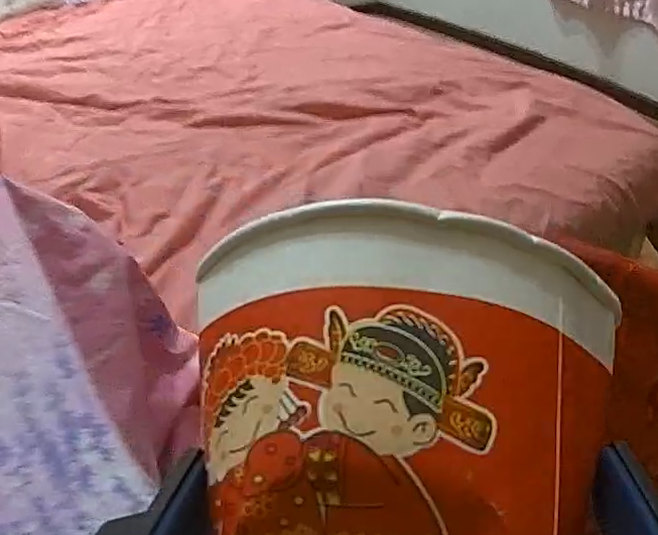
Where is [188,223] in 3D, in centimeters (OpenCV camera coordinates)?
(-17.9, -5.7, 77.6)

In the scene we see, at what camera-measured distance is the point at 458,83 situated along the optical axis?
3.667 ft

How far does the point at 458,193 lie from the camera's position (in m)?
0.798

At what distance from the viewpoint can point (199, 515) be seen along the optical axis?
102 mm

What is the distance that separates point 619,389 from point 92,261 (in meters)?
0.380

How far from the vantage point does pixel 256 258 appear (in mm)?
116

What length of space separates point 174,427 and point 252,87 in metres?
0.790

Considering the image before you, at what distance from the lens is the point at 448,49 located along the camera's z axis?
1273 mm

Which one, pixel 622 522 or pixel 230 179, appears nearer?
pixel 622 522

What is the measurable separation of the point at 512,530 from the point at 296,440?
0.117 ft

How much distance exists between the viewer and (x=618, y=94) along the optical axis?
2.228 meters

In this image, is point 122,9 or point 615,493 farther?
point 122,9

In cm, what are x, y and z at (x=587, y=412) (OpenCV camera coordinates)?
(4.5, 2.6, 10.1)

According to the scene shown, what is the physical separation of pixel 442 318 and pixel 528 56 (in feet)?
8.889

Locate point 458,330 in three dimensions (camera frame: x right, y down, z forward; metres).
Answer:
(0.021, 0.010, 0.098)

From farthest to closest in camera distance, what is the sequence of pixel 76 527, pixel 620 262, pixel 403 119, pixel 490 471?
pixel 403 119 → pixel 620 262 → pixel 76 527 → pixel 490 471

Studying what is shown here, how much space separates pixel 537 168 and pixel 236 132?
47.5 centimetres

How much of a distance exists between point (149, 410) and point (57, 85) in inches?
38.70

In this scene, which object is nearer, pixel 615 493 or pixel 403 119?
pixel 615 493

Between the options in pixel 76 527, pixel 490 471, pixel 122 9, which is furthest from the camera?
pixel 122 9

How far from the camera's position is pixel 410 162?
867 mm

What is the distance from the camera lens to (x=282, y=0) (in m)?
1.593

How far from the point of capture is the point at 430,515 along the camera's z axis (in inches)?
3.32
